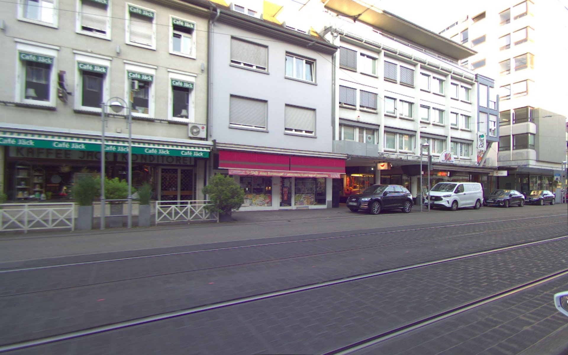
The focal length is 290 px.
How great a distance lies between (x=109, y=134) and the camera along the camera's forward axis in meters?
12.2

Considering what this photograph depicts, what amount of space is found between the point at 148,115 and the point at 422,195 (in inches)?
730

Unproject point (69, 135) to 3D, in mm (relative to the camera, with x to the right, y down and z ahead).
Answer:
(-8532, -1661, 11477)

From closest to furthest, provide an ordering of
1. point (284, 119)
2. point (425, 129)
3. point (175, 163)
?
point (175, 163) → point (284, 119) → point (425, 129)

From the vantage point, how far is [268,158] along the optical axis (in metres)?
16.1

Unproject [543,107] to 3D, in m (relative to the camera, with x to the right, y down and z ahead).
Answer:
(33.55, -9.06, 38.01)

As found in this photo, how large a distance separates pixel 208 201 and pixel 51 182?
11.4 metres

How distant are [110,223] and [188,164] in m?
6.06

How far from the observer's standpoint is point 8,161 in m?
12.4

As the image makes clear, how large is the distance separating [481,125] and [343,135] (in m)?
18.6

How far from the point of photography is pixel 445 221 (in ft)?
38.1

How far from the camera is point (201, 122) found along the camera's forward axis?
15.4 metres

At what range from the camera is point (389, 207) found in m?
19.5

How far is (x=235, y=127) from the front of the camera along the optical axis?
16630 mm

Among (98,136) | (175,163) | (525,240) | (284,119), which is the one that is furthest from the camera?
(284,119)

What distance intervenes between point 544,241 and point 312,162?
11485 mm

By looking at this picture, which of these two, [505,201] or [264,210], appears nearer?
[264,210]

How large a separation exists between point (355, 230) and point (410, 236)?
164 cm

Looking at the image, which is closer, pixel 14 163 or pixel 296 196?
pixel 14 163

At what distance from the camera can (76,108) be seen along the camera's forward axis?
1269 centimetres

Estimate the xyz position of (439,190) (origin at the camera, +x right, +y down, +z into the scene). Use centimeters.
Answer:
(1079, 72, 2046)

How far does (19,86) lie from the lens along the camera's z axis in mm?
12095
